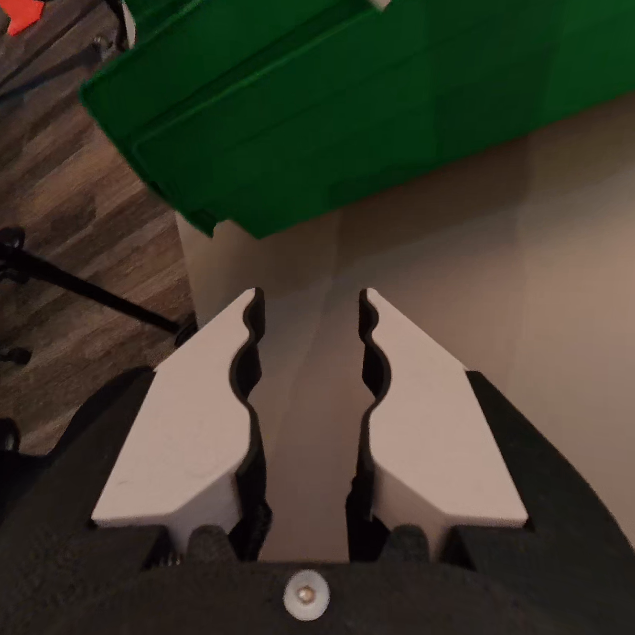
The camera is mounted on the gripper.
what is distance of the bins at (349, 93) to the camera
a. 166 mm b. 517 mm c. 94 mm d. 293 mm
a
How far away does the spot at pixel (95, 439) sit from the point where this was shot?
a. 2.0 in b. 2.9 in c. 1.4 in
b
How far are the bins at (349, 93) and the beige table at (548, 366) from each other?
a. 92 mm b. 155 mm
b
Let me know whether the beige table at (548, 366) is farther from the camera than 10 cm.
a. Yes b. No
a
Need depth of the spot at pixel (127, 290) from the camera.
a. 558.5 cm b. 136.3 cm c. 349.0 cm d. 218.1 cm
b
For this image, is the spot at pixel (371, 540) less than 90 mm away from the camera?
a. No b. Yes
a
